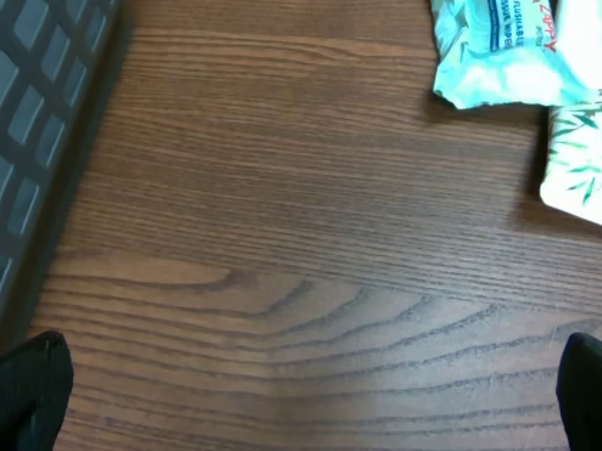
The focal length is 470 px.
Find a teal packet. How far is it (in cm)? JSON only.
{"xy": [500, 65], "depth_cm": 24.9}
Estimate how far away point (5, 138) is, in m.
0.196
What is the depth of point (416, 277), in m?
0.239
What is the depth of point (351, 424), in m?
0.215
